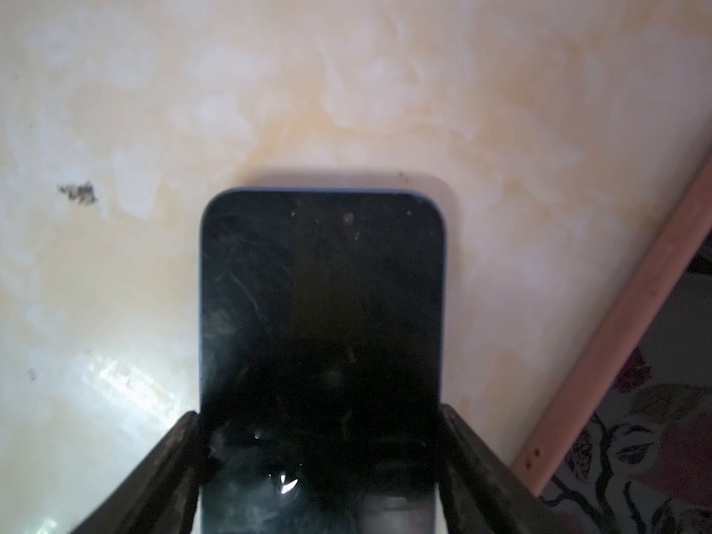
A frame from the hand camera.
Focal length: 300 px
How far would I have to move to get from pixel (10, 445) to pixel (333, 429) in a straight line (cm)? Straight line: 11.1 cm.
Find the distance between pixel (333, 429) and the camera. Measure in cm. I'd estimate 8.8 cm.
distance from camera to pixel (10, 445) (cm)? It's roughly 8.9 cm from the lens.
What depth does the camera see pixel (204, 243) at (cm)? Approximately 8.0 cm.
